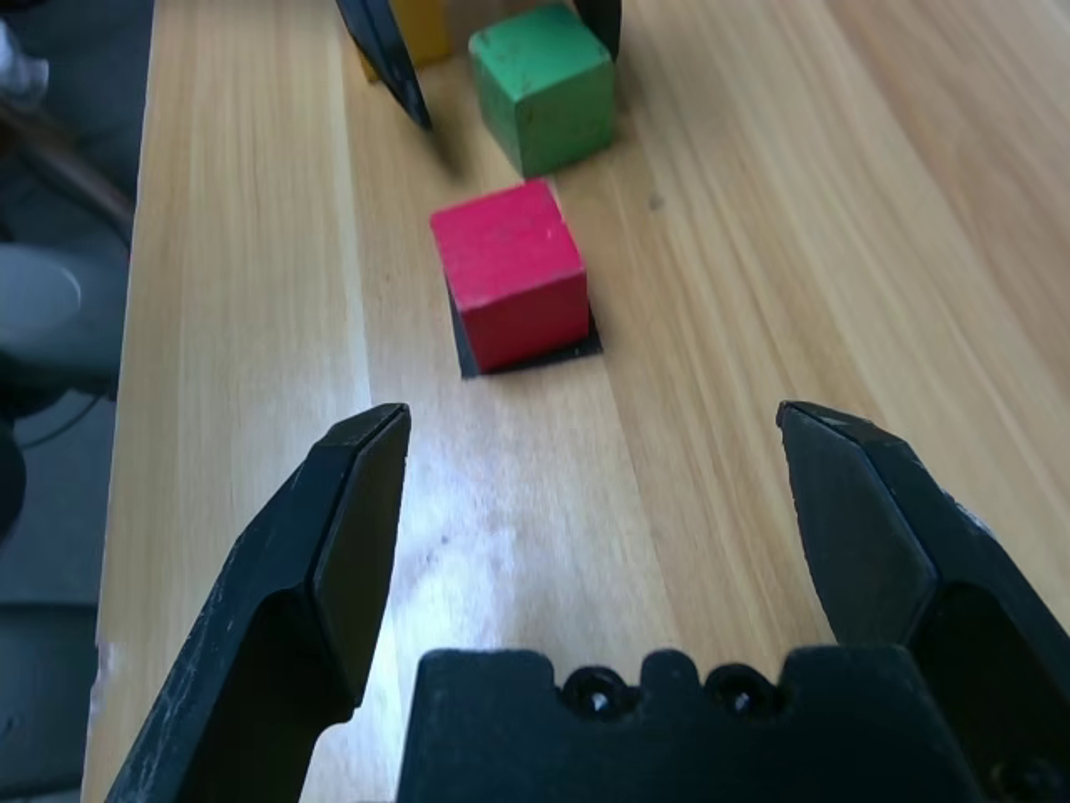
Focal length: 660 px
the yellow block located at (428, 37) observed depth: 11.1 inches
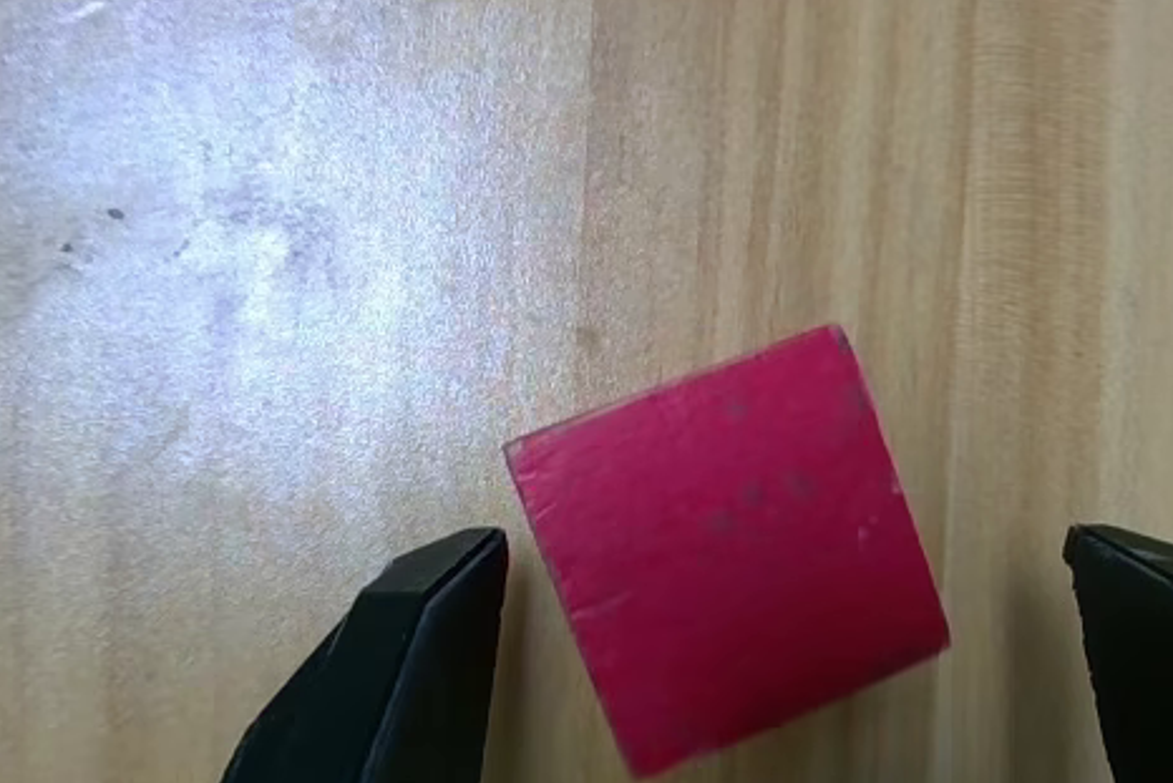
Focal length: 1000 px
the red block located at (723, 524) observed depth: 4.1 inches
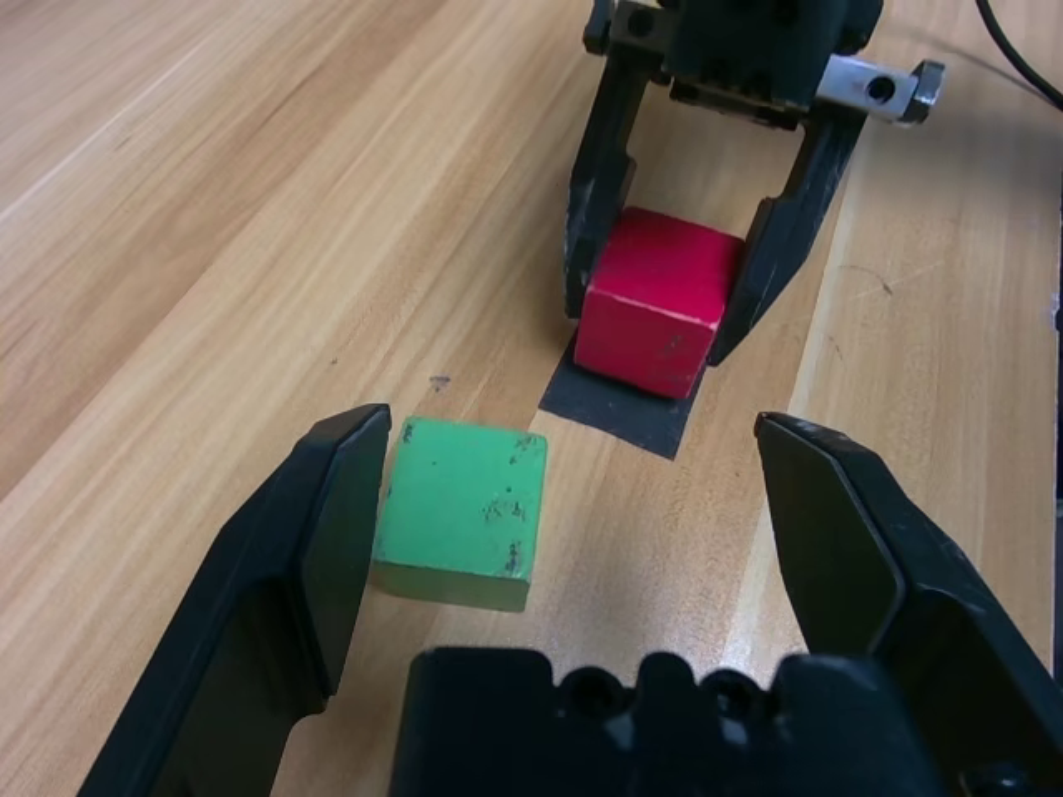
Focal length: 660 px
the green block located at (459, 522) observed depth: 6.3 inches
